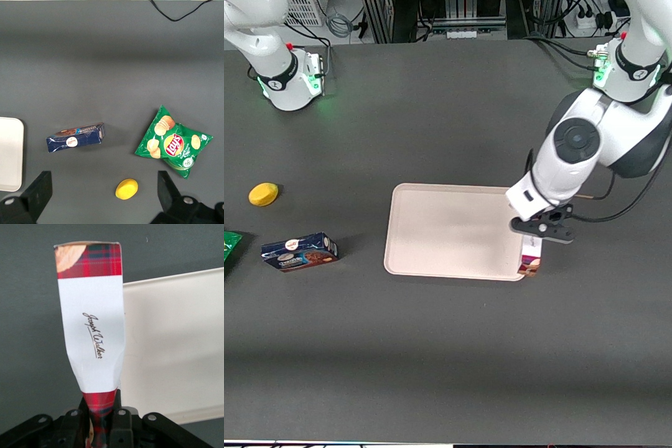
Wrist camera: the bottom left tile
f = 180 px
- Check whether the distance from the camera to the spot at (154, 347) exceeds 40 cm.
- no
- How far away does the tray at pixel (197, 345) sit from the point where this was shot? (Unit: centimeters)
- around 29.8 cm
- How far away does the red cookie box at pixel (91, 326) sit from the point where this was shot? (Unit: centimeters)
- around 10.6 cm
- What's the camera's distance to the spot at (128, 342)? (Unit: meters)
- around 0.293 m
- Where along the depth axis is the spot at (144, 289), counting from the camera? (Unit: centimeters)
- around 28.1 cm
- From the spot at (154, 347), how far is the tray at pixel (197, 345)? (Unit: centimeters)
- around 7.3 cm
